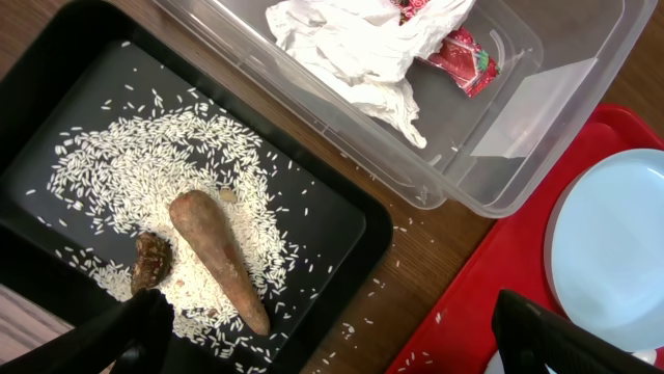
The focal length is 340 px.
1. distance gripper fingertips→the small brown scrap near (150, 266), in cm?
19.4 centimeters
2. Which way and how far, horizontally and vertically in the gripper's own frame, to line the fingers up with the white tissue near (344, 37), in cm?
1.0 centimeters right; 6.2 centimeters up
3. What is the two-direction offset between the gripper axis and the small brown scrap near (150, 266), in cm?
12.9 centimeters left; 8.3 centimeters down
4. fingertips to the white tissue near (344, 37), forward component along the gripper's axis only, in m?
0.206 meters
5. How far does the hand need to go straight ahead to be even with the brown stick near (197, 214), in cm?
12.9 centimeters
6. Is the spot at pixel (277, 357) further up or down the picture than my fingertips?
down
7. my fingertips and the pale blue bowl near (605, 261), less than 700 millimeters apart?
yes
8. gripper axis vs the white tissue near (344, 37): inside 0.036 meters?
no
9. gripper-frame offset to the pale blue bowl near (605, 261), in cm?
26.0 centimeters right; 13.0 centimeters down; 18.5 centimeters forward
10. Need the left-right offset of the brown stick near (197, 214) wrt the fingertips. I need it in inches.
3.6 inches left
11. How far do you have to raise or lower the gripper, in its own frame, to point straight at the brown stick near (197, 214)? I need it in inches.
1.8 inches down
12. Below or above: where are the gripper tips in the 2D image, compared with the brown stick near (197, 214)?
below
